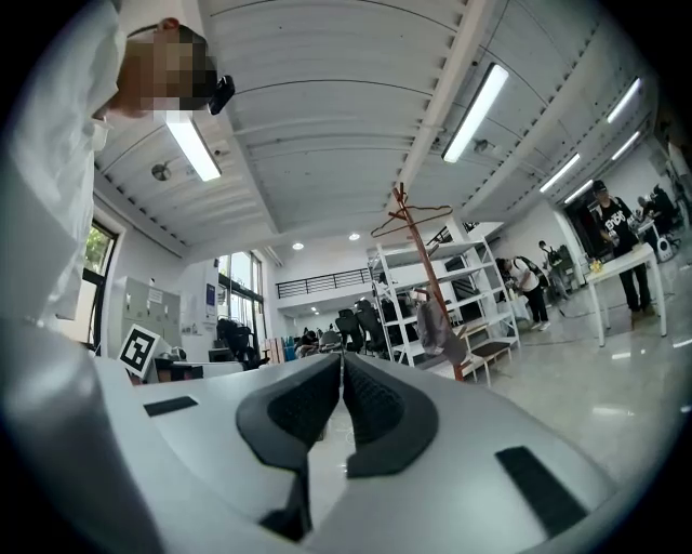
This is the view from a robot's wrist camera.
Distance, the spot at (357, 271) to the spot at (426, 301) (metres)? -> 6.50 meters
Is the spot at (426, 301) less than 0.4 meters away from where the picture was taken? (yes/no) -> no
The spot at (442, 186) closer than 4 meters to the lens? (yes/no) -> yes
